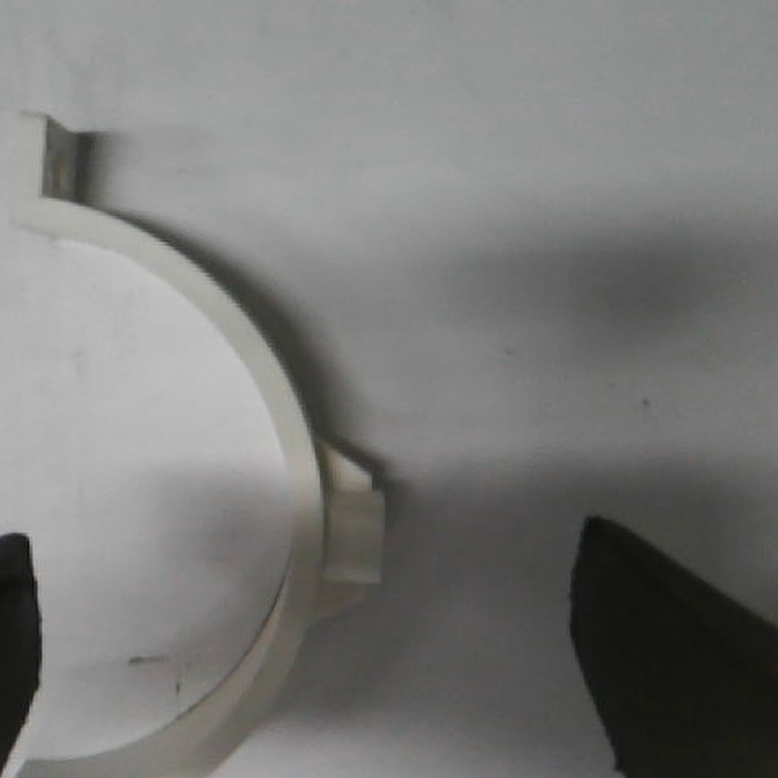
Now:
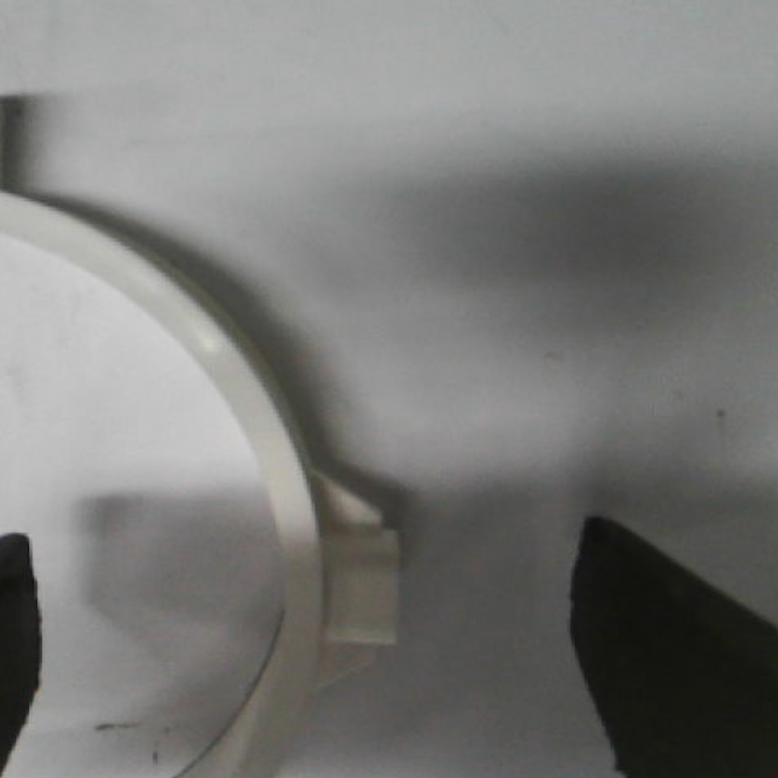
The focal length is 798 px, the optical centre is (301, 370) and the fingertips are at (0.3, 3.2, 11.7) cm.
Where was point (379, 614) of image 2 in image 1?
[368, 558]
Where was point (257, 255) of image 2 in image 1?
[276, 264]
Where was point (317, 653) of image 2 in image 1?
[317, 586]
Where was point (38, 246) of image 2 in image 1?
[110, 248]
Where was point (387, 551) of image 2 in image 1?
[375, 505]
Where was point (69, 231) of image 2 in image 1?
[134, 237]
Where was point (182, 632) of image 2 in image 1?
[205, 580]
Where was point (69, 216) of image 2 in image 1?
[135, 226]
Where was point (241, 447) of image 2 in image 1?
[259, 424]
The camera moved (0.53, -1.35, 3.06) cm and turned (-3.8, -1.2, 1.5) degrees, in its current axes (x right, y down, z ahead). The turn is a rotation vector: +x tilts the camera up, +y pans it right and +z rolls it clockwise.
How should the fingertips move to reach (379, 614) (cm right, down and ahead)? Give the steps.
Match in image 1: (368, 558)
Lens distortion: small
With the camera's turn undone = (368, 558) rotated by (3.8, 1.2, -1.5) degrees = (388, 501)
Disparity in y = 501 - 614 = -113 px
Pixels from centre = 501 - 370 = 131 px
Depth = (focal length * move down - pixels from centre * move ahead) / disparity = (798 * (-1.35) - 131 * 3.06) / (-113) = (-1077.3 - 400.86) / (-113) = -1478.16 / (-113) = 13.1 cm
Right of the camera = (x - centre x) * depth / focal length = (379 - 301) * 13.1 / 798 = 1.3 cm
Down from the camera = (y - centre y) * depth / focal length = (614 - 370) * 13.1 / 798 = 4.0 cm
Offset = (right, down, depth) - fingertips = (1.3, 4.0, 13.1) - (0.3, 3.2, 11.7) = (1.0, 0.8, 1.4) cm
If I closed now, would that point be between the fingertips? maybe
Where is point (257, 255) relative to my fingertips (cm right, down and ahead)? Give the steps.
Match in image 1: (276, 264)
Lens distortion: small
With the camera's turn undone = (276, 264) rotated by (3.8, 1.2, -1.5) degrees = (289, 210)
Disparity in y = 210 - 255 = -45 px
Pixels from centre = 210 - 370 = -160 px
Depth = (focal length * move down - pixels from centre * move ahead) / disparity = (798 * (-1.35) - (-160) * 3.06) / (-45) = (-1077.3 - (-489.6)) / (-45) = -587.7 / (-45) = 13.1 cm
Right of the camera = (x - centre x) * depth / focal length = (257 - 301) * 13.1 / 798 = -0.7 cm
Down from the camera = (y - centre y) * depth / focal length = (255 - 370) * 13.1 / 798 = -1.9 cm
Offset = (right, down, depth) - fingertips = (-0.7, -1.9, 13.1) - (0.3, 3.2, 11.7) = (-1.0, -5.1, 1.4) cm
If I closed now, would that point be between the fingertips? no
